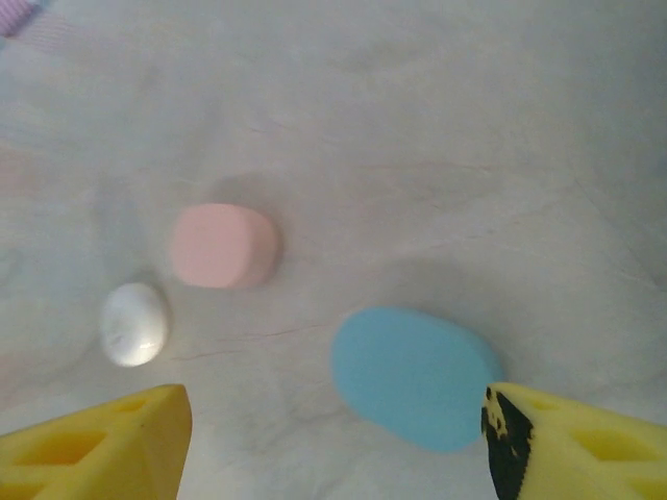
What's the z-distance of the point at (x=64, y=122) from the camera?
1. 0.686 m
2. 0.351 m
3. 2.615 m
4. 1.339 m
2

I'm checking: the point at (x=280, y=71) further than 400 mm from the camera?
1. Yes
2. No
2

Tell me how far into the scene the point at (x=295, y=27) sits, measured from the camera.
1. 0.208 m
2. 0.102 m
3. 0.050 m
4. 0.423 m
1

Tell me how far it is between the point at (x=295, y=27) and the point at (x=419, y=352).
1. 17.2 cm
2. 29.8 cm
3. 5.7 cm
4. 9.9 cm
1

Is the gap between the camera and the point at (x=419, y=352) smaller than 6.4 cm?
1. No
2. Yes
1

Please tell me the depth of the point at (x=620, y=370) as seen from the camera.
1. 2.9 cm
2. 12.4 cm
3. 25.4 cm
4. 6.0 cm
2

